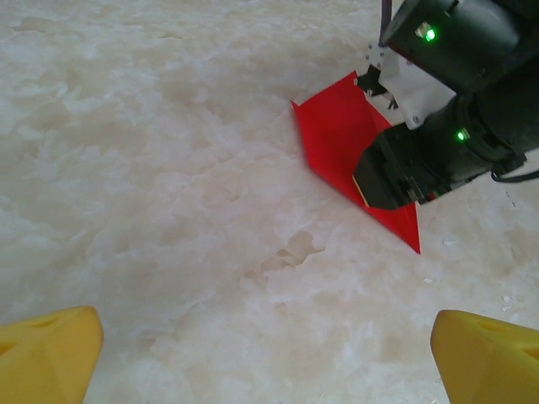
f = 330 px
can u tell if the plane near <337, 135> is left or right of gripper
right
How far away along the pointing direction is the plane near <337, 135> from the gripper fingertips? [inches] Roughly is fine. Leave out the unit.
11
